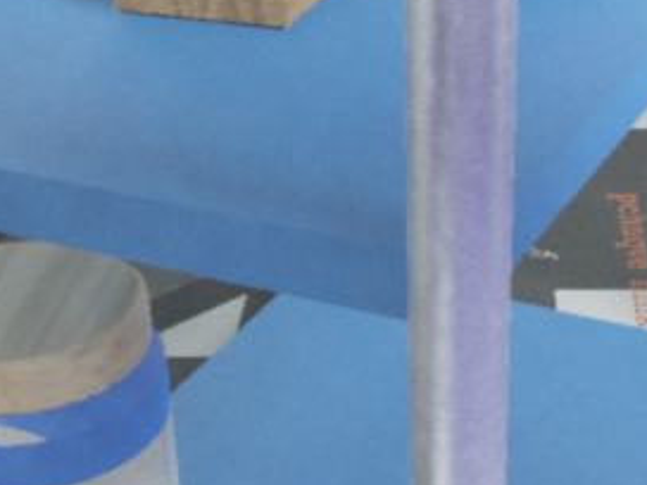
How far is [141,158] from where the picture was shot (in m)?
0.28

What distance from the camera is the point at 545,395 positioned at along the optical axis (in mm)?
601

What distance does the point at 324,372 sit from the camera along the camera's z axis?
24.48 inches

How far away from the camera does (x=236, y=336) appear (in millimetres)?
649
